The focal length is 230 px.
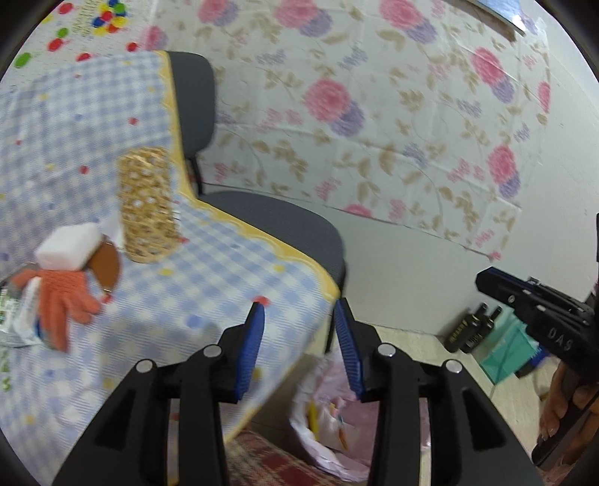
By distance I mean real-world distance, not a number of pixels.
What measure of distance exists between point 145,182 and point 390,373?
10.73 inches

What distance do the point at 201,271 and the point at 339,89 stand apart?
19.23 inches

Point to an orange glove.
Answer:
(60, 299)

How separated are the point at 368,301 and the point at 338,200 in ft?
1.205

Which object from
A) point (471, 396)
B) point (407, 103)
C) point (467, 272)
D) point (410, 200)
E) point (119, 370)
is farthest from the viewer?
point (467, 272)

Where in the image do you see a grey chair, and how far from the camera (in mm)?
[262, 221], 369 mm

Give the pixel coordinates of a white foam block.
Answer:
[69, 249]

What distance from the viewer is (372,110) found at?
44.4 centimetres

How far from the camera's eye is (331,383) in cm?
45.9

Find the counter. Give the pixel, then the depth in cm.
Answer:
(210, 284), 24.1 cm

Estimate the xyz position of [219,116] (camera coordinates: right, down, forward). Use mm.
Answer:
(-214, -371, 524)

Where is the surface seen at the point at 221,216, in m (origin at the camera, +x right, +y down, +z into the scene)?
(-0.132, -0.061, 0.375)

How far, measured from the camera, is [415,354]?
0.709 metres

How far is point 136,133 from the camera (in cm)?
30.8

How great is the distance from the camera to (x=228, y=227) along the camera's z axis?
34.7cm

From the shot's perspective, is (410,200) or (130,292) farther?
(410,200)

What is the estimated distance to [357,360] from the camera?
0.075 meters

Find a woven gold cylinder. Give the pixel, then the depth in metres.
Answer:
(148, 206), 0.223 metres

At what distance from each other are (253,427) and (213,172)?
728mm

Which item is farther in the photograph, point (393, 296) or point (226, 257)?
point (393, 296)

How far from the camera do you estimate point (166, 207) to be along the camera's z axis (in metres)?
0.249

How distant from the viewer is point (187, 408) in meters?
0.048
